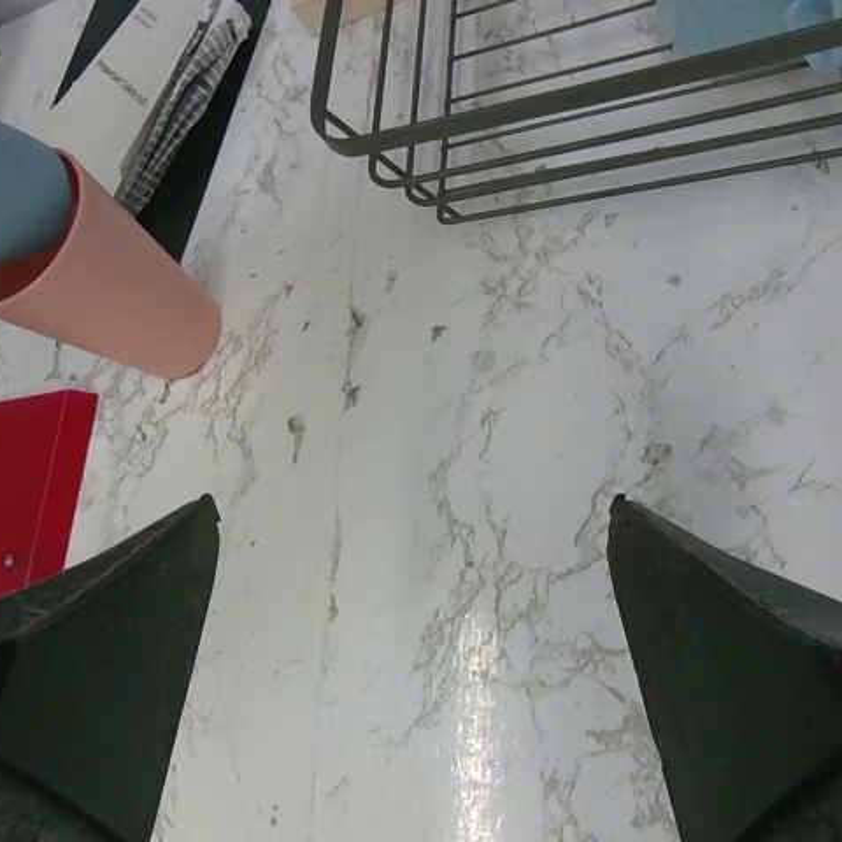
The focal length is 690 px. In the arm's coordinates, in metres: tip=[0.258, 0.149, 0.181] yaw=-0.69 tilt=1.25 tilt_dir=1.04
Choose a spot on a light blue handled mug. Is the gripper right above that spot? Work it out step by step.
Light blue handled mug: pixel (697, 34)
Where the gripper would land: (580, 593)
Gap right in the picture ≈ 0.084 m
Gap up in the picture ≈ 0.235 m
Picture right, in the arm's axes = (cos(yaw), sin(yaw)) = (cos(-0.69), sin(-0.69)) = (0.771, -0.637)
Picture up, in the arm's axes = (-sin(yaw), cos(yaw)) = (0.637, 0.771)
Move = gap right · picture right + gap up · picture up = 0.084 · (0.771, -0.637) + 0.235 · (0.637, 0.771) = (0.214, 0.128) m
Goal = tip + move = (0.258, 0.149) + (0.214, 0.128) = (0.472, 0.277) m
Distance to move = √(0.214² + 0.128²) = 0.249 m
Lined up (within 0.02 m)? 0.249 ≥ 0.02, so no
